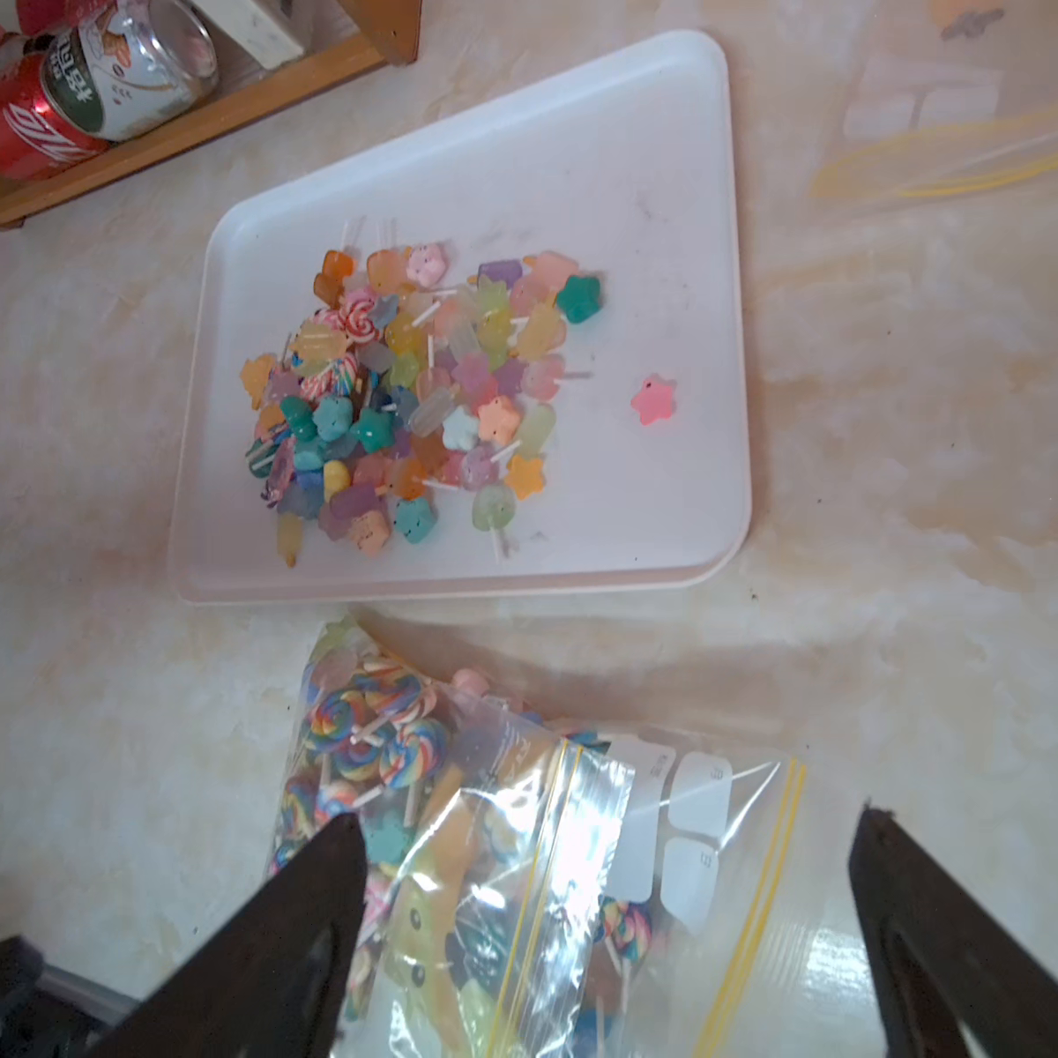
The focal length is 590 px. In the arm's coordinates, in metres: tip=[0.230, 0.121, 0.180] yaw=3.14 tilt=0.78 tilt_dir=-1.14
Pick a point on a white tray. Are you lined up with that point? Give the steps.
White tray: at (589, 167)
Spot straight below the gripper: (758, 733)
Error right in the picture ≈ -0.077 m
Error up in the picture ≈ 0.278 m
Picture right, in the arm's axes = (cos(yaw), sin(yaw)) = (cos(3.14), sin(3.14)) = (-1.000, 0.002)
Picture up, in the arm's axes = (-sin(yaw), cos(yaw)) = (-0.002, -1.000)
Move = error right * picture right + error up * picture up = -0.077 * (-1.000, 0.002) + 0.278 * (-0.002, -1.000) = (0.076, -0.278) m
Target = tip + move = (0.230, 0.121) + (0.076, -0.278) = (0.306, -0.157) m
Distance to move = sqrt(0.076^2 + (-0.278)^2) = 0.288 m
Lined up (within 0.02 m)? 0.288 >= 0.02, so no
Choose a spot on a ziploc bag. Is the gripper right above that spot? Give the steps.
Ziploc bag: at (488, 806)
Spot straight below the gripper: (758, 733)
Error right in the picture ≈ -0.099 m
Error up in the picture ≈ -0.026 m
Picture right, in the arm's axes = (cos(yaw), sin(yaw)) = (cos(3.14), sin(3.14)) = (-1.000, 0.002)
Picture up, in the arm's axes = (-sin(yaw), cos(yaw)) = (-0.002, -1.000)
Move = error right * picture right + error up * picture up = -0.099 * (-1.000, 0.002) + (-0.026) * (-0.002, -1.000) = (0.099, 0.026) m
Target = tip + move = (0.230, 0.121) + (0.099, 0.026) = (0.329, 0.147) m
Distance to move = sqrt(0.099^2 + 0.026^2) = 0.102 m
Lined up (within 0.02 m)? 0.102 >= 0.02, so no
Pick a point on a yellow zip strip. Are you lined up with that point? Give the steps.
Yellow zip strip: at (753, 931)
Spot straight below the gripper: (758, 733)
Error right in the picture ≈ -0.007 m
Error up in the picture ≈ -0.071 m
Picture right, in the arm's axes = (cos(yaw), sin(yaw)) = (cos(3.14), sin(3.14)) = (-1.000, 0.002)
Picture up, in the arm's axes = (-sin(yaw), cos(yaw)) = (-0.002, -1.000)
Move = error right * picture right + error up * picture up = -0.007 * (-1.000, 0.002) + (-0.071) * (-0.002, -1.000) = (0.007, 0.071) m
Target = tip + move = (0.230, 0.121) + (0.007, 0.071) = (0.237, 0.192) m
Distance to move = sqrt(0.007^2 + 0.071^2) = 0.071 m
Lined up (within 0.02 m)? 0.071 >= 0.02, so no
